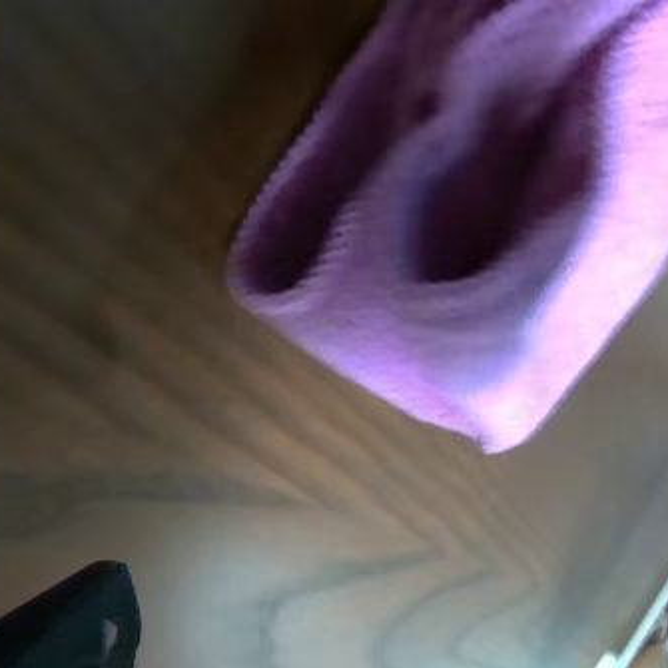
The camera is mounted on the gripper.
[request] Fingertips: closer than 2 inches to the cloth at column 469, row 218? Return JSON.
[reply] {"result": false}
